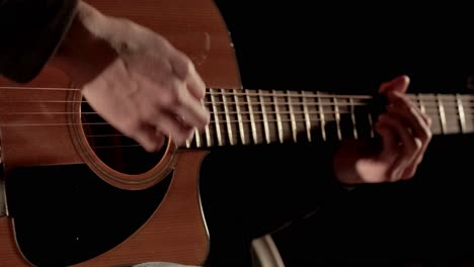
Question: Tell me how far into the scene the guitar soundhole at (116, 145) sits, measured from the camera. Measure in centimetres. Round it.
Answer: About 89 centimeters

Question: What does the fret wire at (228, 119) measure lengthwise? Measure in centimetres. Round it.
Answer: About 6 centimeters

